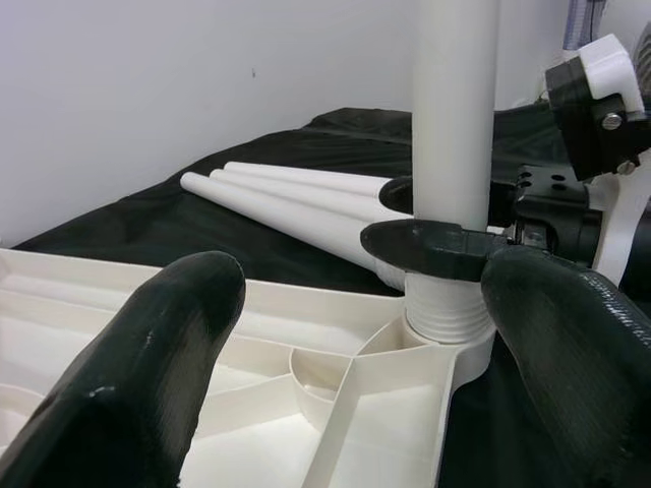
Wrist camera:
How far away from the viewer does the point at (465,37) sit? (Unit: metres)
Answer: approx. 0.160 metres
Let me check the distance from the point at (109,163) to the point at (328,189). (Unit: metres)
Answer: approx. 0.292 metres
Distance of the point at (634,341) relative to the point at (465,37)? (Unit: metres)
Answer: approx. 0.139 metres
